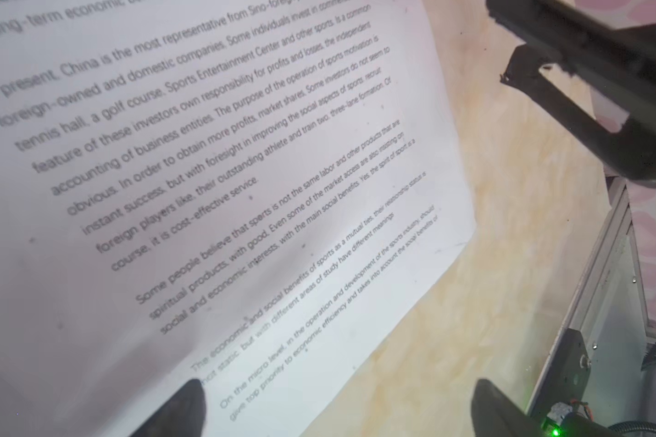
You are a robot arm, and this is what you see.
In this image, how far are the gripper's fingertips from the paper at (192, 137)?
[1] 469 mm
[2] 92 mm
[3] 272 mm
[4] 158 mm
[2]
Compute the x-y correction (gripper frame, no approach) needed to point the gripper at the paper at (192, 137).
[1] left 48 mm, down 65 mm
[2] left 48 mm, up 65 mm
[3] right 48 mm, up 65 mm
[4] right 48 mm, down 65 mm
[2]
